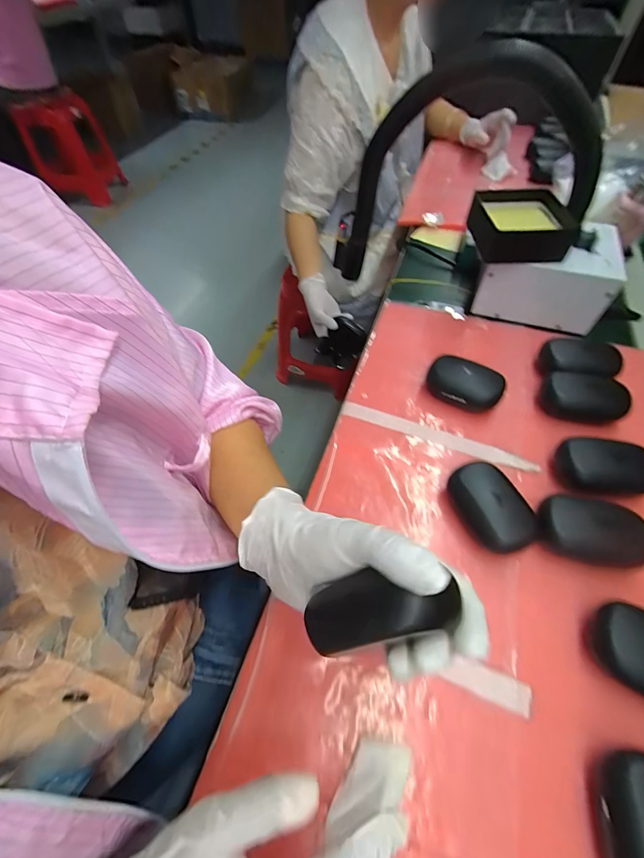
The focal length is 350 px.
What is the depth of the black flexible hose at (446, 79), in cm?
43.2
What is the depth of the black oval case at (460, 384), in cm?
40.7
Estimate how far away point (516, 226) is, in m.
0.419
